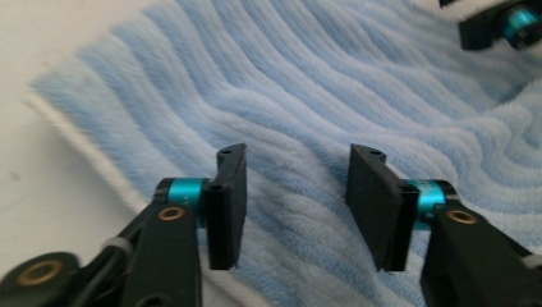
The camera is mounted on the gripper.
Where along the depth axis is the spot at pixel x=352, y=24, counting from the camera?
Answer:
The range from the camera to the spot at pixel x=352, y=24 is 178 mm.
For this image, determine the depth of the spot at pixel x=155, y=124.
Answer:
In camera coordinates, the spot at pixel x=155, y=124 has a depth of 114 mm.
Under 30 mm from the camera, the spot at pixel x=229, y=224? Write 1 for yes and 0 for no.
Answer:
0
How distant is the spot at pixel x=155, y=124 from the spot at pixel x=183, y=62?
Answer:
Measured in 3D, the distance from the spot at pixel x=183, y=62 to the spot at pixel x=155, y=124 is 41 mm.
the depth at the spot at pixel x=19, y=159?
Answer:
From where the picture was taken, the spot at pixel x=19, y=159 is about 115 mm away.
What's the z-distance of the spot at pixel x=451, y=274 from the camera?
Answer:
The scene depth at the spot at pixel x=451, y=274 is 59 mm.
What's the depth of the spot at pixel x=183, y=62 in this frame?
Answer:
The distance between the lens and the spot at pixel x=183, y=62 is 137 mm.
How far from the spot at pixel x=229, y=224 is the spot at pixel x=451, y=274?
Answer:
The real-world distance between the spot at pixel x=451, y=274 and the spot at pixel x=229, y=224 is approximately 52 mm.
